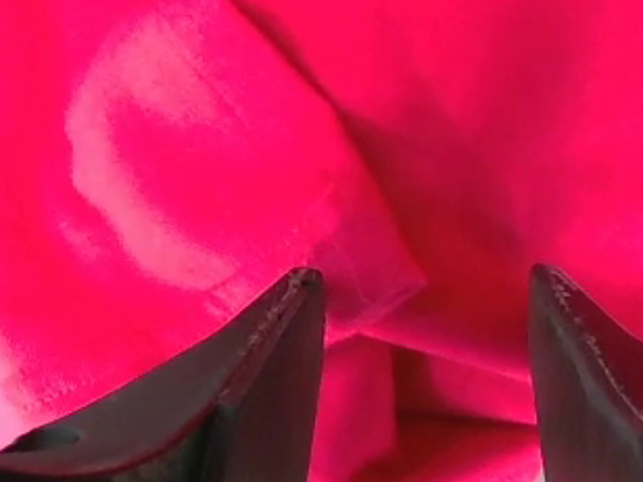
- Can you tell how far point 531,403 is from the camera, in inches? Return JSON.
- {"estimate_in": 6.7}
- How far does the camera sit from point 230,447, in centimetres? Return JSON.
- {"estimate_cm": 8.7}
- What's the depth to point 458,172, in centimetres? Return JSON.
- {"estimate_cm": 16.1}
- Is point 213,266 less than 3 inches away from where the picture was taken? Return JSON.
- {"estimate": false}
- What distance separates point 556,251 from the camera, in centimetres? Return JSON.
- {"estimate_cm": 16.0}
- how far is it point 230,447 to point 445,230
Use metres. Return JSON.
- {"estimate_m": 0.088}
